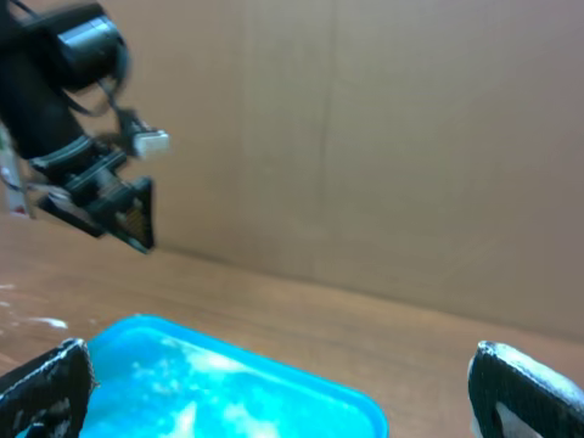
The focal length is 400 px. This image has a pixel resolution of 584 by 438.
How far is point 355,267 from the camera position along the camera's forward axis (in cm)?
74.5

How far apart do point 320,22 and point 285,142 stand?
0.200 meters

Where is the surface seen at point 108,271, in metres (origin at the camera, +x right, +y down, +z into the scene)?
(-0.365, 0.105, 0.772)

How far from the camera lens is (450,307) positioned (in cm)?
71.2

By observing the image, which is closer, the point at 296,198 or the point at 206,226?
the point at 296,198

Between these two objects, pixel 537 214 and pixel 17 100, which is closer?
pixel 17 100

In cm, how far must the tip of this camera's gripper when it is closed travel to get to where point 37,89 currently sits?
33.6

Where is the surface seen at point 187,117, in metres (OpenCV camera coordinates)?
(-0.198, -0.194, 0.744)

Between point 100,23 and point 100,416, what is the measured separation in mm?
425

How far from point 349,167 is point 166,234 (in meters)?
0.438

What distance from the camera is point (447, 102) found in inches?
23.59

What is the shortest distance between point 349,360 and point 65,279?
548 mm

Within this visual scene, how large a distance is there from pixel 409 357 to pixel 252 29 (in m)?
0.576

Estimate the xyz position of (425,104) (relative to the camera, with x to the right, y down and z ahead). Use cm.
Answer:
(20.3, -17.6, 60.9)

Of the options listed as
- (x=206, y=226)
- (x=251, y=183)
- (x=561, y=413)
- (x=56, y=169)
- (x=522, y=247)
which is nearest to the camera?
(x=561, y=413)

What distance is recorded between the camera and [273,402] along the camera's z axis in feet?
1.620

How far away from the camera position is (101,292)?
70.1 cm

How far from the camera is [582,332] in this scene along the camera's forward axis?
655 millimetres

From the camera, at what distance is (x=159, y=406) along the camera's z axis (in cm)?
47.4

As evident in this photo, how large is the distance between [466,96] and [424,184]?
0.478 feet

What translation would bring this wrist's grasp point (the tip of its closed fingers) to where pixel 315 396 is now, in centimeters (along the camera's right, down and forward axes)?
(3.4, 19.4, 41.5)

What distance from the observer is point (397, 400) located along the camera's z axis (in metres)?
0.518

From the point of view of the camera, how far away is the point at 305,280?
789 mm

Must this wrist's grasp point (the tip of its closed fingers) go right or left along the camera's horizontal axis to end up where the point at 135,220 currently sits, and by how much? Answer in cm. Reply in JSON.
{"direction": "left", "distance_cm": 14.7}

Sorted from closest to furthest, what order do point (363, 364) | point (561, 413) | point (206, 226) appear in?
point (561, 413) < point (363, 364) < point (206, 226)

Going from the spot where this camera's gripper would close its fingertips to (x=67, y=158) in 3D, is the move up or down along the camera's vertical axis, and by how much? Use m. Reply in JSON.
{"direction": "up", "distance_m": 0.088}

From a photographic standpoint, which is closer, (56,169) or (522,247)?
(56,169)
